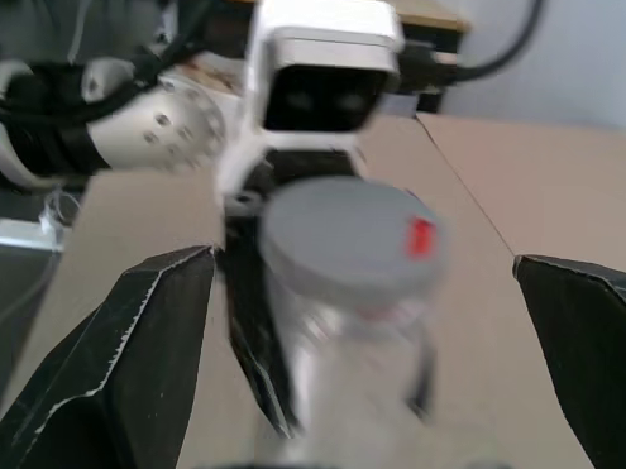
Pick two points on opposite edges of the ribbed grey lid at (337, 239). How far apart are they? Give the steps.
True span ≈ 4.5 cm
Edges: (261, 224), (441, 260)
Span in the image = √((441 - 261)² + (260 - 224)²) = 184 px
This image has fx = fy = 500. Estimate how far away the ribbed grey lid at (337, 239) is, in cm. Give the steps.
Distance from the camera = focal length × true span / span in the image = 500 × 4.5 / 184 = 12.2 cm
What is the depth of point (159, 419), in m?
0.071
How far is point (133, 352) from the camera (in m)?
0.064
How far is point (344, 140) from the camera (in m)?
0.189
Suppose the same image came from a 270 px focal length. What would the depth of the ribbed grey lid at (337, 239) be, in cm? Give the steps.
Distance from the camera = focal length × true span / span in the image = 270 × 4.5 / 184 = 6.6 cm
